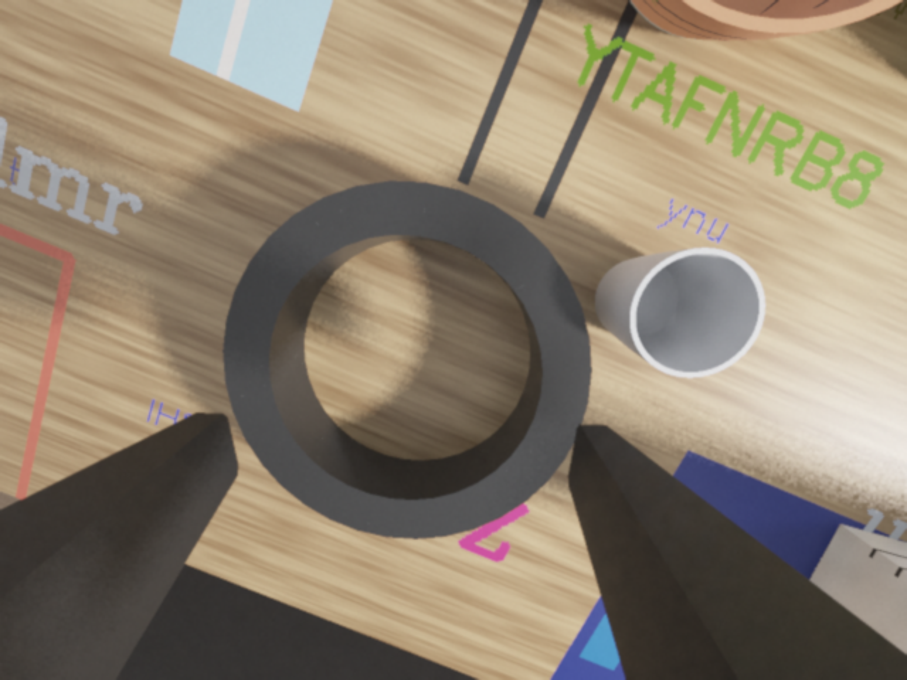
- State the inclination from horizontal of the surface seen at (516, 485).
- ~0°
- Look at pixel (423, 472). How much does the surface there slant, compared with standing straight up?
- ~0°
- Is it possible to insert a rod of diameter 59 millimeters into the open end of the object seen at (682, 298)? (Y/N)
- N
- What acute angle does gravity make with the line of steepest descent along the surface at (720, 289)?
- ~3°
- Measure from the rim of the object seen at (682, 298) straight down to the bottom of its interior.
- ~33 millimeters
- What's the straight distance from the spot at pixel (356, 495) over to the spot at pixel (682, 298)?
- ~115 millimeters
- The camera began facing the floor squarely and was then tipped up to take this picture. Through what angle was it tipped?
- ~12°
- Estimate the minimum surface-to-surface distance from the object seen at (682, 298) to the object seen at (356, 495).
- ~7 millimeters
